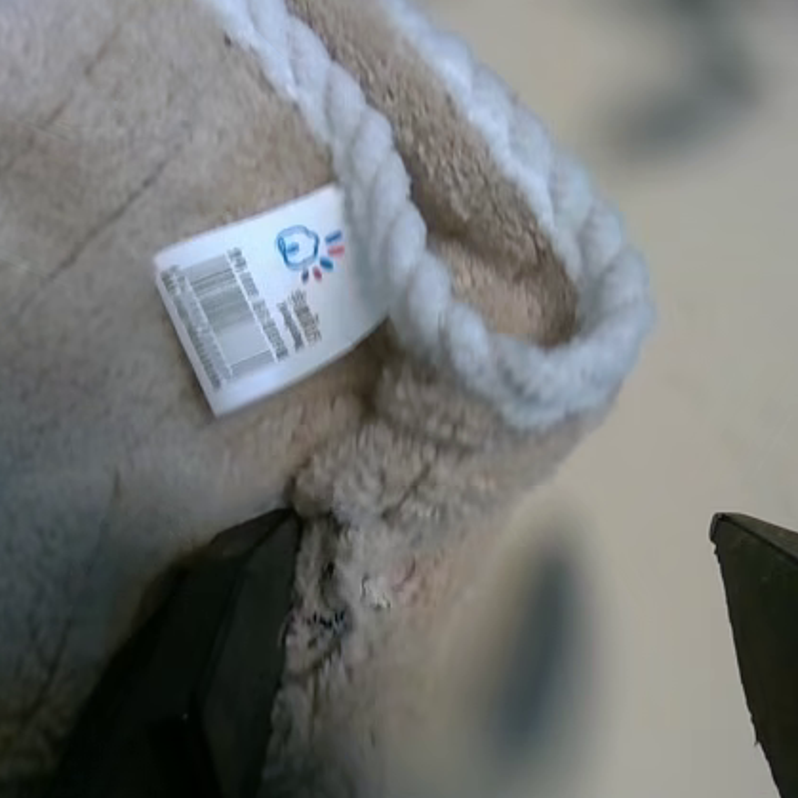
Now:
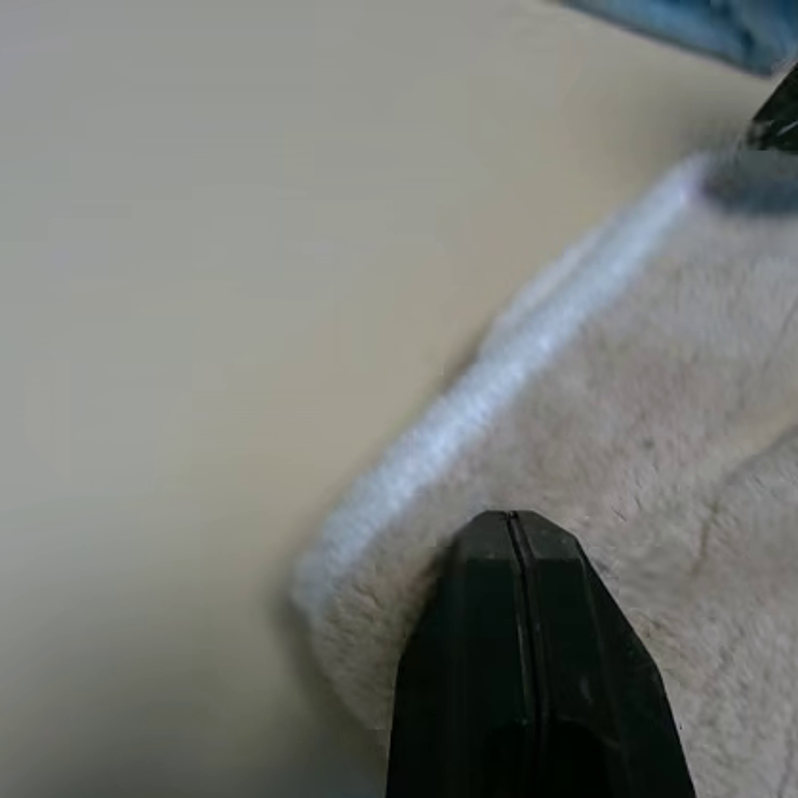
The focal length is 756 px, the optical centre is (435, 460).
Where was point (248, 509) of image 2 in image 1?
out of view
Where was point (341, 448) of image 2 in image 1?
out of view
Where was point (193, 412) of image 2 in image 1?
out of view
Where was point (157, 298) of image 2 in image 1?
out of view
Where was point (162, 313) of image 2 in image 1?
out of view
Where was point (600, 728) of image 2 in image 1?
on the gripper
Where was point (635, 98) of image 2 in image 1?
out of view
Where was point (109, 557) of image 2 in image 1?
out of view
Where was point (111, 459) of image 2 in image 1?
out of view
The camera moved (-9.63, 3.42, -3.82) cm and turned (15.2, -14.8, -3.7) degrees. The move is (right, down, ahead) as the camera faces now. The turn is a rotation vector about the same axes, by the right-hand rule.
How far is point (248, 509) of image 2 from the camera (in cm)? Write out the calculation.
Same point in image 1: out of view, so can't triangulate
Depth by eye ≈ 16.4 cm
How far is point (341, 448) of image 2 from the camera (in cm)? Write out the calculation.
Same point in image 1: out of view, so can't triangulate
Depth by eye ≈ 17.6 cm
